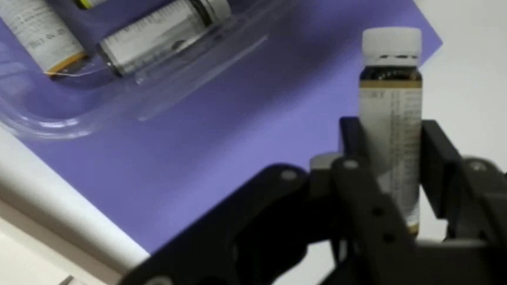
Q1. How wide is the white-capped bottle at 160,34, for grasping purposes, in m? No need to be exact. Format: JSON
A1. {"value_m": 0.03}

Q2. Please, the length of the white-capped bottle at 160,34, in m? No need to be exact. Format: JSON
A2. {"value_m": 0.08}

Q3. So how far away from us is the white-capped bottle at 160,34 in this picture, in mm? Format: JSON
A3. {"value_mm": 251}

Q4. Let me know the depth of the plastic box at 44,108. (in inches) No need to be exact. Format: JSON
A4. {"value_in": 10}

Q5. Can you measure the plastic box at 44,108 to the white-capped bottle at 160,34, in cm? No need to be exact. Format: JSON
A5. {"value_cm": 8}

